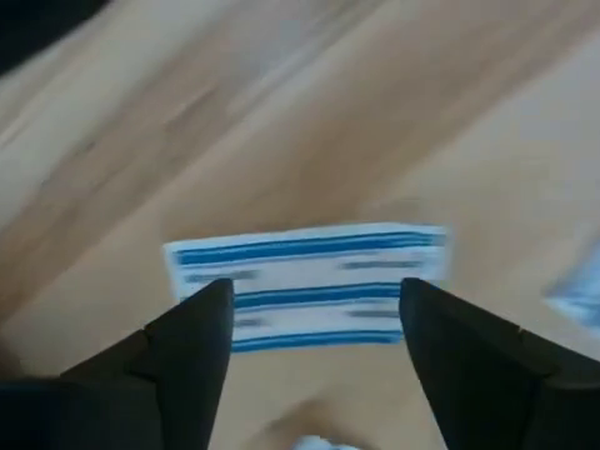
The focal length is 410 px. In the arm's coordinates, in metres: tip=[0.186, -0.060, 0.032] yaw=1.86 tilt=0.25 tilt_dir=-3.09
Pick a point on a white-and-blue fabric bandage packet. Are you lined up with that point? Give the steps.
White-and-blue fabric bandage packet: at (318, 276)
Spot straight below the gripper: (309, 278)
Error right in the image ~ 0.003 m
Error up in the image ~ 0.001 m
Image right, in the arm's axes = (cos(yaw), sin(yaw)) = (cos(1.86), sin(1.86)) = (-0.285, 0.958)
Image up, in the arm's axes = (-sin(yaw), cos(yaw)) = (-0.958, -0.285)
Move = error right * image right + error up * image up = 0.003 * (-0.285, 0.958) + 0.001 * (-0.958, -0.285) = (-0.002, 0.003) m
New position = tip + move = (0.186, -0.060) + (-0.002, 0.003) = (0.184, -0.057) m
Distance to move = sqrt((-0.002)**2 + 0.003**2) = 0.004 m
Lined up (within 0.02 m)? 0.004 < 0.02, so yes
